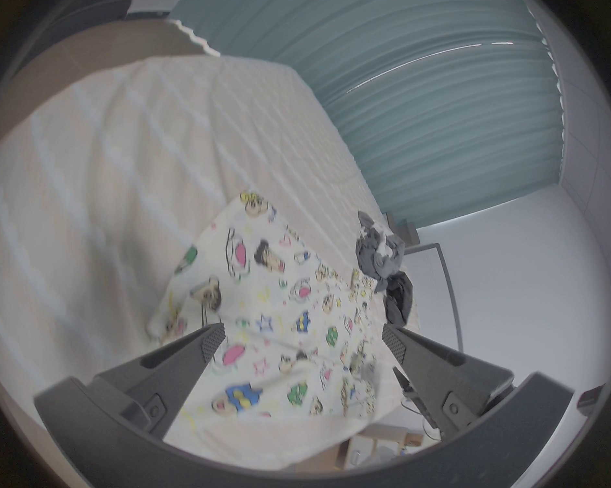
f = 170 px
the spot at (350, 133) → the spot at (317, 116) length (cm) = 60.0
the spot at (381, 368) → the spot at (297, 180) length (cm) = 73.3
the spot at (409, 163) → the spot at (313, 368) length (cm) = 162.4
